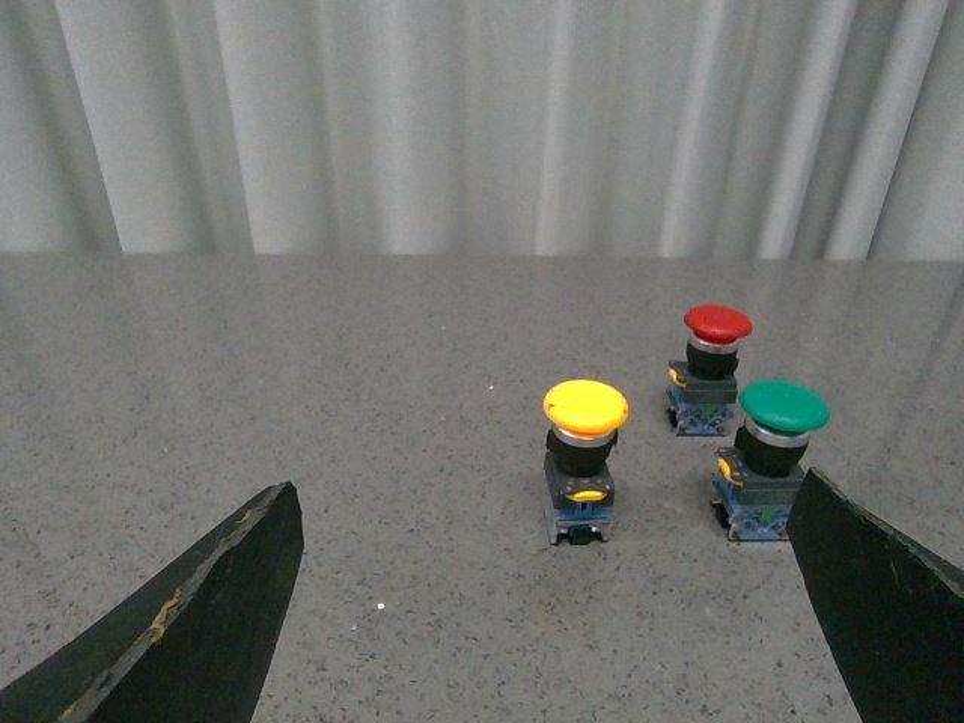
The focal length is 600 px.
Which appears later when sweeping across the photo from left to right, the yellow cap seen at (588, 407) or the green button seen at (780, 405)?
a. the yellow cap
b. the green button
b
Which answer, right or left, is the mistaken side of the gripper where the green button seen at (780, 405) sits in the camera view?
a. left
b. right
a
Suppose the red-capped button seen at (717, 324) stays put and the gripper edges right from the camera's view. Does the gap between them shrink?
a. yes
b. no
a
